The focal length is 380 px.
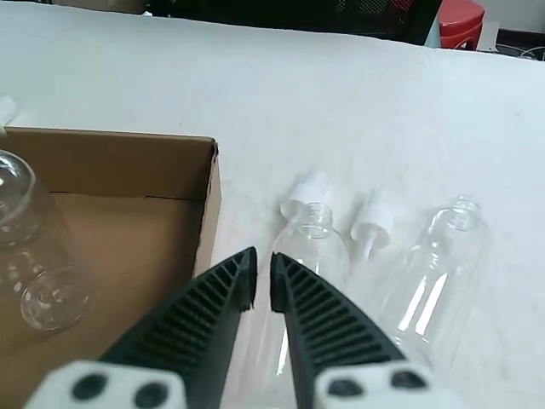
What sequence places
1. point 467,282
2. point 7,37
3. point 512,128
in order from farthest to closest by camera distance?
1. point 7,37
2. point 512,128
3. point 467,282

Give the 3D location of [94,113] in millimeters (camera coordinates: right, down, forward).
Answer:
(-169, -83, 352)

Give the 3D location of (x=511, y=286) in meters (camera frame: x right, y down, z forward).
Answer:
(0.150, 0.053, 0.250)

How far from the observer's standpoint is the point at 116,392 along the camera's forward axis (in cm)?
7.1

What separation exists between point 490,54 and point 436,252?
0.31m

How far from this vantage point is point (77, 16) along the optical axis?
1.562ft

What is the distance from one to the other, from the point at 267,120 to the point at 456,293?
0.696ft

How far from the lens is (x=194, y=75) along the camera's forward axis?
40.0 cm

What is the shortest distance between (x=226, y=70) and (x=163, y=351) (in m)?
0.37

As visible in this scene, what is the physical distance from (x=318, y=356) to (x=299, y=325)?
13mm

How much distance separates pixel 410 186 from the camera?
306 mm

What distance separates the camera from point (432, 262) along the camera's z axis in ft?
0.85

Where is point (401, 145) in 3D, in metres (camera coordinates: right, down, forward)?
(0.108, -0.053, 0.339)

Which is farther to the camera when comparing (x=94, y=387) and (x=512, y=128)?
(x=512, y=128)

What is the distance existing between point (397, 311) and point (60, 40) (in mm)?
454

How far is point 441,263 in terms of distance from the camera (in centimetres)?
25.9

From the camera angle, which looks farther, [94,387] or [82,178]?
[82,178]

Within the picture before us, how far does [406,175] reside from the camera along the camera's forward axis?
314mm

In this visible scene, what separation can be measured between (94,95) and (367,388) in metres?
0.38

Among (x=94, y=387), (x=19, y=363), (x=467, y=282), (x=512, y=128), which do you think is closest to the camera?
(x=94, y=387)

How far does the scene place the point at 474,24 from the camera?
1.19m

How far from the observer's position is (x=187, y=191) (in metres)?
0.27
